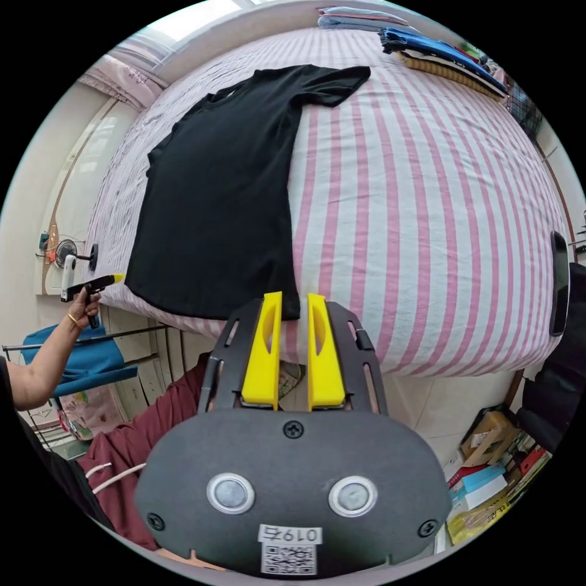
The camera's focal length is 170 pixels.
depth of the surface at (x=434, y=226):
6.0 inches
the surface at (x=298, y=171) vs the surface at (x=147, y=263) farther:
the surface at (x=147, y=263)
depth reading for the surface at (x=175, y=352):
46.3 inches
estimated depth of the surface at (x=301, y=176):
8.4 inches
camera-to-surface at (x=165, y=177) distance:
12.3 inches
